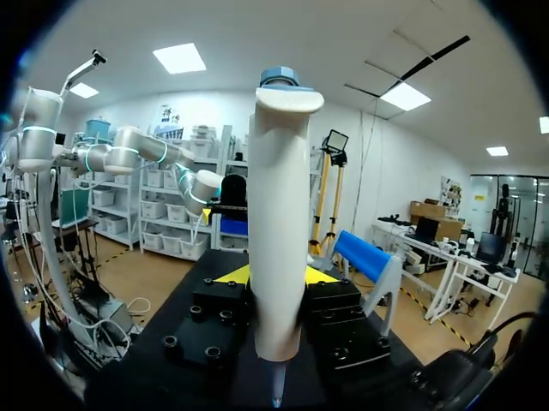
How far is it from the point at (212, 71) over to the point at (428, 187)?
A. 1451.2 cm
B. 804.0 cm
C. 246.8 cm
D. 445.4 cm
D. 445.4 cm
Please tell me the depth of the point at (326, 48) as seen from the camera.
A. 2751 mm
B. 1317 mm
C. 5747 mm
B. 1317 mm
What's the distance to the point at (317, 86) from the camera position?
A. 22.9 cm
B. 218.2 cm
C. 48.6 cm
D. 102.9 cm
B. 218.2 cm
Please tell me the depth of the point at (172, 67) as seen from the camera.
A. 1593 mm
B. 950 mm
A. 1593 mm
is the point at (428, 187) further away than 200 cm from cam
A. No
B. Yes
B. Yes
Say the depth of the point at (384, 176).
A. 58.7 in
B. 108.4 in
B. 108.4 in
